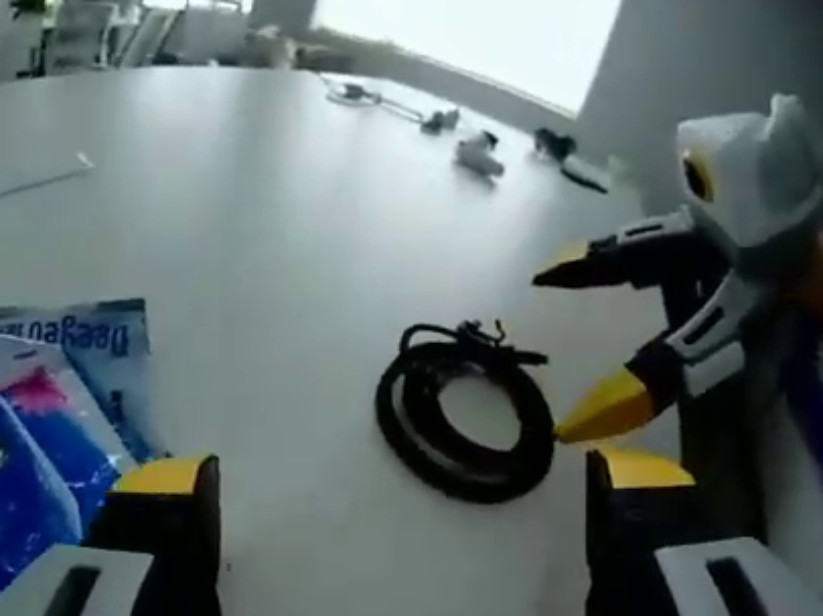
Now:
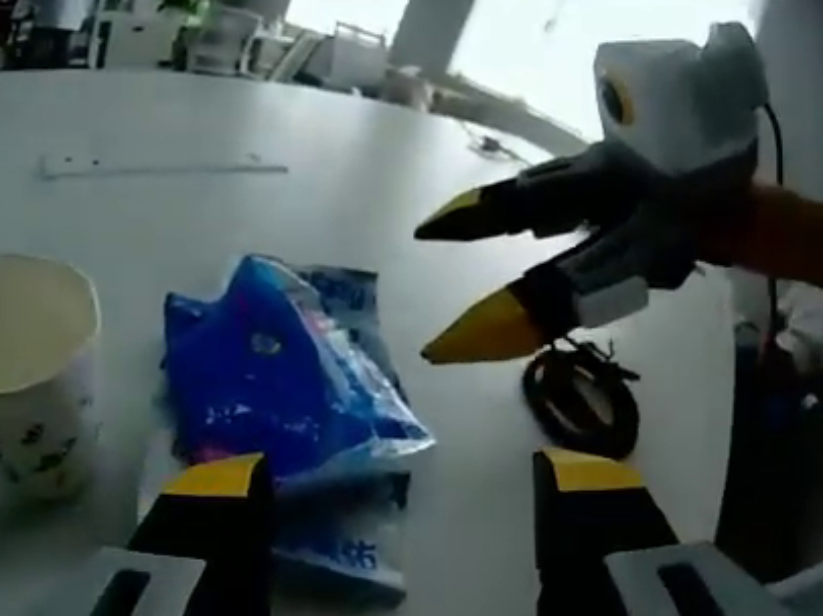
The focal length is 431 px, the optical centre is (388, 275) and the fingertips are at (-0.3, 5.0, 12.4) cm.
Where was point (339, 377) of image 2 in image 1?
[62, 494]
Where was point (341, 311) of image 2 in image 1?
[100, 365]
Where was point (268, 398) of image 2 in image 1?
out of view
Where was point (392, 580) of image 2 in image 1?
out of view
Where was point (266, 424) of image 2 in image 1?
[0, 575]
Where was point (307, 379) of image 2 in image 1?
[27, 504]
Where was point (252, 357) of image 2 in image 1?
out of view
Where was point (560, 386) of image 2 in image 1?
[428, 401]
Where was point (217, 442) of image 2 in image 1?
out of view
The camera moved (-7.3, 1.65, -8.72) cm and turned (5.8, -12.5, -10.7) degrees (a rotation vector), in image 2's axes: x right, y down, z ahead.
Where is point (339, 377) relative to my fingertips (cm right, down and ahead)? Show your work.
Same point in image 1: (62, 494)
Lens distortion: too large to triangulate
Estimated depth ≈ 19.7 cm
Right of the camera ≈ -2.3 cm
Down from the camera ≈ 4.8 cm
From the fingertips = (right, down, depth) - fingertips = (-2.3, 4.8, 19.7) - (-0.3, 5.0, 12.4) = (-2.0, -0.2, 7.3) cm
Would the fingertips close on that exact spot? no
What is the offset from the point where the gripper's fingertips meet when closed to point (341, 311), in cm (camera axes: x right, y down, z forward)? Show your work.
Same point in image 1: (100, 365)
Lens distortion: too large to triangulate
Estimated depth ≈ 28.5 cm
Right of the camera = (x - centre x) · depth / focal length = (341 - 388) · 28.5 / 431 = -3.1 cm
Down from the camera = (y - centre y) · depth / focal length = (311 - 275) · 28.5 / 431 = 2.4 cm
From the fingertips = (right, down, depth) - fingertips = (-3.1, 2.4, 28.5) - (-0.3, 5.0, 12.4) = (-2.8, -2.6, 16.1) cm
Would the fingertips close on that exact spot? no
